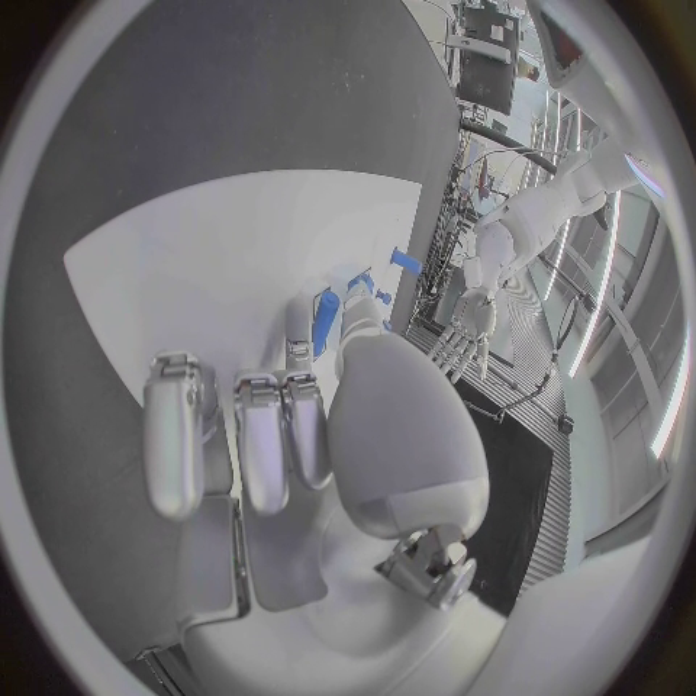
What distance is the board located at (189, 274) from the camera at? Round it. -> Depth: 7 cm.
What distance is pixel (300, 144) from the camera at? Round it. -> Depth: 9 cm.
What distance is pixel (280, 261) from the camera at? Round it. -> Depth: 11 cm.
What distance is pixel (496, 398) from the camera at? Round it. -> Depth: 91 cm.
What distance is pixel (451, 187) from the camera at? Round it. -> Depth: 53 cm.
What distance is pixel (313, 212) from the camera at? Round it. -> Depth: 12 cm.
